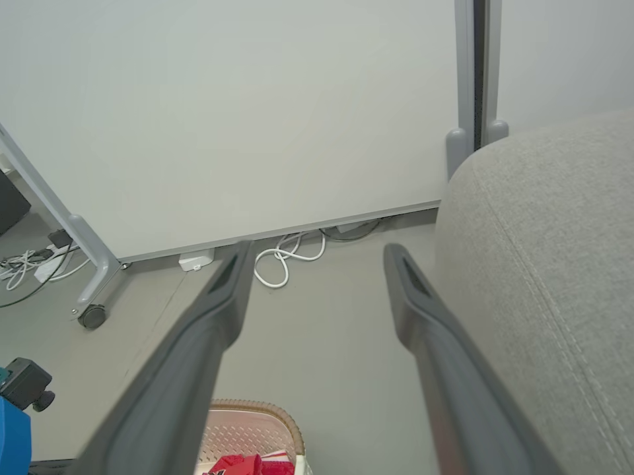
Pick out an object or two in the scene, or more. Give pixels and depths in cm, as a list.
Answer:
- pale panel (232, 118): 65.5 cm
- caster (92, 317): 82.7 cm

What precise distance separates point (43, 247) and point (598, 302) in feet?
6.10

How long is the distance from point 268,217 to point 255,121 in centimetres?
24.0

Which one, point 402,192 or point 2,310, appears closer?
point 402,192

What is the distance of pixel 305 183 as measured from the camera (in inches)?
29.09

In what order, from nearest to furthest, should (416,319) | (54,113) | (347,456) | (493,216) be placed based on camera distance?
(416,319)
(493,216)
(347,456)
(54,113)

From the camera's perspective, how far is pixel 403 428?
1.544 ft

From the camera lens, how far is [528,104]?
59.5cm

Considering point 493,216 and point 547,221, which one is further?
point 493,216

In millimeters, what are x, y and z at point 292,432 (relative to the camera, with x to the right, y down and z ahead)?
(-26, 213, 350)

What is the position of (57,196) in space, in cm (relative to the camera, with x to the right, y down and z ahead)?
(-66.1, -10.5, 81.0)

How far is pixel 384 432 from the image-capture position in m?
0.47

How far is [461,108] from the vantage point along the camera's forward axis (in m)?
0.61

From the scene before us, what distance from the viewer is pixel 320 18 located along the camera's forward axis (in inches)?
21.08

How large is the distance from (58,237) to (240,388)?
111.4cm

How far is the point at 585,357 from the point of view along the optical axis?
16.4 centimetres

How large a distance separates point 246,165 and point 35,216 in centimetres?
180.4

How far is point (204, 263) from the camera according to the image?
3.037 feet
